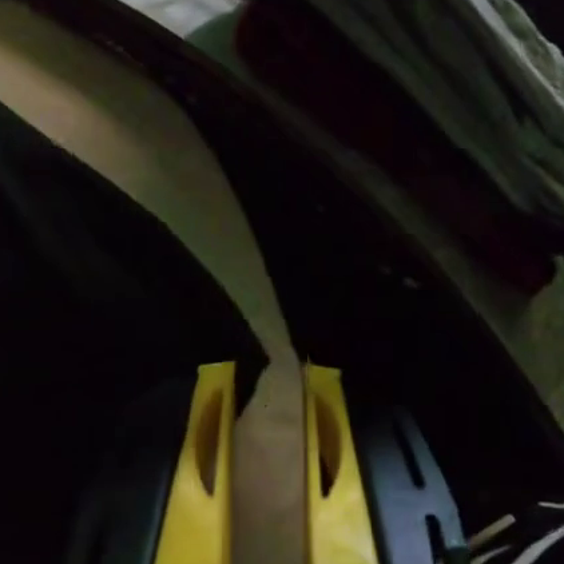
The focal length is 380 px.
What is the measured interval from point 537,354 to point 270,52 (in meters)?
0.389

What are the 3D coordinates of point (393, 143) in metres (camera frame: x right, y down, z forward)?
(0.082, -0.106, 0.271)

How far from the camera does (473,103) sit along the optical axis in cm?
24.4

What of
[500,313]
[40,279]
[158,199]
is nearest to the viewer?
[40,279]

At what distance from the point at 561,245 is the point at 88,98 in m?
0.418

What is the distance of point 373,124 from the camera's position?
0.863ft

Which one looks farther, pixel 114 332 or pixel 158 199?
pixel 158 199

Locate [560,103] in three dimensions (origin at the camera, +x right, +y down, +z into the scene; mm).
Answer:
(229, -164, 254)

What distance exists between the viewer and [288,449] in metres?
0.236

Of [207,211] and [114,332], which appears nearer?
[114,332]

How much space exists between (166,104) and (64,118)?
78 mm

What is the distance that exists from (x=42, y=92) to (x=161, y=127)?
9.4 cm

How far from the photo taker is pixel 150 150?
25.9cm

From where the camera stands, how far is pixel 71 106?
0.780 ft

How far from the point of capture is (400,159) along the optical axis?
0.279 metres

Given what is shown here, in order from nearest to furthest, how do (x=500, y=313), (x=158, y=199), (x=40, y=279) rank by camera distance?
1. (x=40, y=279)
2. (x=158, y=199)
3. (x=500, y=313)

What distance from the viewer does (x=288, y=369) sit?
0.259m

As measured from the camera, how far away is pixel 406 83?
234mm

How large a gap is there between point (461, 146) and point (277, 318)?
0.626 ft

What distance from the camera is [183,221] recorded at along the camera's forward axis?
0.255 meters

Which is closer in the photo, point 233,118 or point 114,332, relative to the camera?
point 114,332

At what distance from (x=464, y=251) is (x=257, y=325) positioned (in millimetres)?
202

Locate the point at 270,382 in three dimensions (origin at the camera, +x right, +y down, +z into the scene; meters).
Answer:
(-0.008, 0.068, 0.248)
